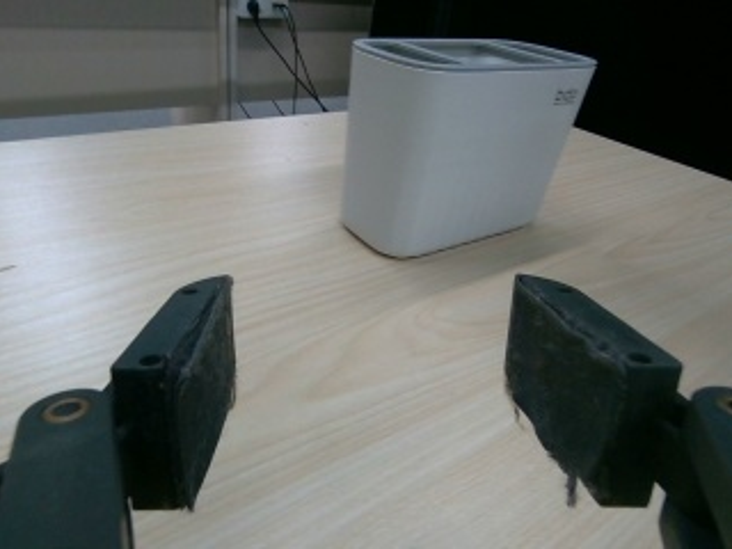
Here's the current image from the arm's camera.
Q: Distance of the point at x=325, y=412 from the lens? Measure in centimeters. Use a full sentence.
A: The distance between the lens and the point at x=325, y=412 is 19.9 centimeters.
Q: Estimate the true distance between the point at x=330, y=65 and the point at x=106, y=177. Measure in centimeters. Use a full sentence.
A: Going straight from the point at x=330, y=65 to the point at x=106, y=177 covers 150.4 centimeters.
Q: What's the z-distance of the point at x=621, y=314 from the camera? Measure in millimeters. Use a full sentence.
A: In camera coordinates, the point at x=621, y=314 has a depth of 288 millimeters.
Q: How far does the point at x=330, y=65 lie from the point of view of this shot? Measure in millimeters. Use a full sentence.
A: The range from the camera to the point at x=330, y=65 is 1701 millimeters.
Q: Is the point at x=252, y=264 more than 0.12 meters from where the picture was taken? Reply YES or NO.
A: YES
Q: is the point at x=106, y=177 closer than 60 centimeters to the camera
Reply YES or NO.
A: YES
